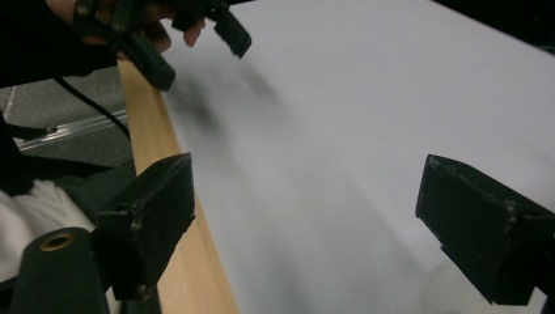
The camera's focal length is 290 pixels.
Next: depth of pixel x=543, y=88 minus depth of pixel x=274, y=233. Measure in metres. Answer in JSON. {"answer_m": 0.11}
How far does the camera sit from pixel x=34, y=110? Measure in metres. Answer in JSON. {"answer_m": 1.31}
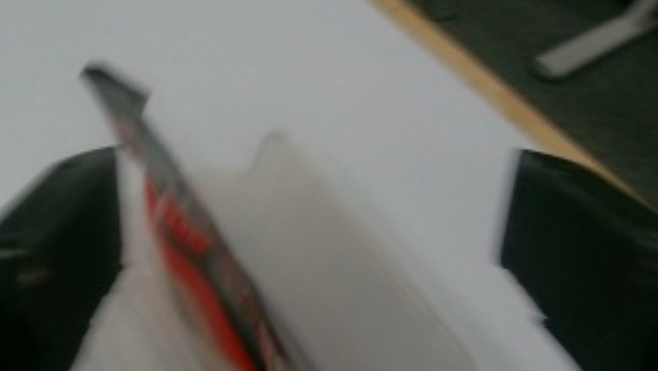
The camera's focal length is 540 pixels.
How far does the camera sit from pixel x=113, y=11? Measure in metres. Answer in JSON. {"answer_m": 0.35}
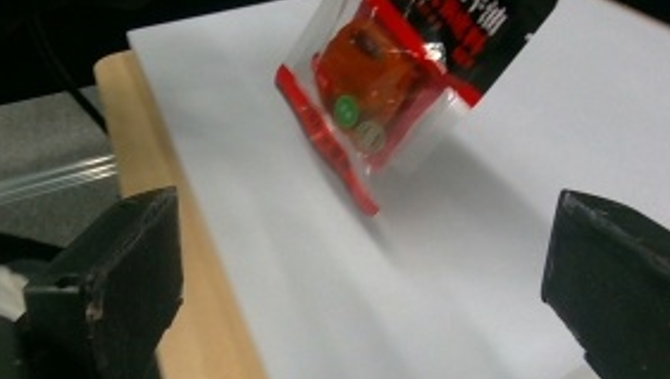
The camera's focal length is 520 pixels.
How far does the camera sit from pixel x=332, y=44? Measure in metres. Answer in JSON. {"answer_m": 0.29}
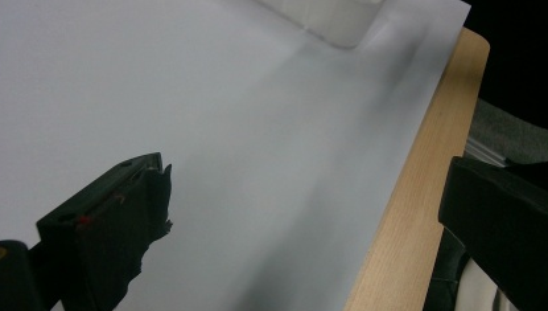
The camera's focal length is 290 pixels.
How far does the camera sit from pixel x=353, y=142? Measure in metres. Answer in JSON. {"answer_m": 0.22}
